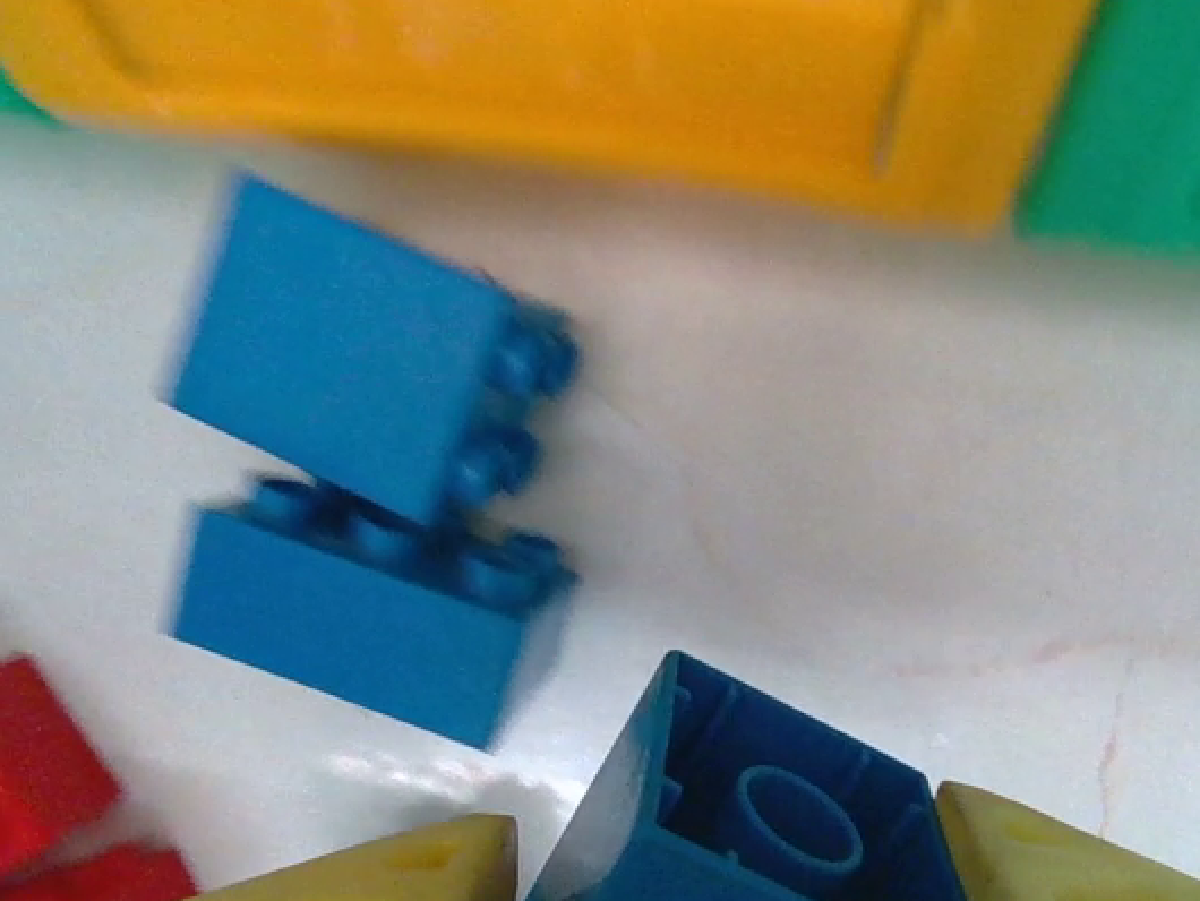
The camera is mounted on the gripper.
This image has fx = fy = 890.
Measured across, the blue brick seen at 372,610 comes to 2.5 cm.
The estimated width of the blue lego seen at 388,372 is 3.1 cm.
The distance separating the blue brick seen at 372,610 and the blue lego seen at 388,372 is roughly 3.1 cm.
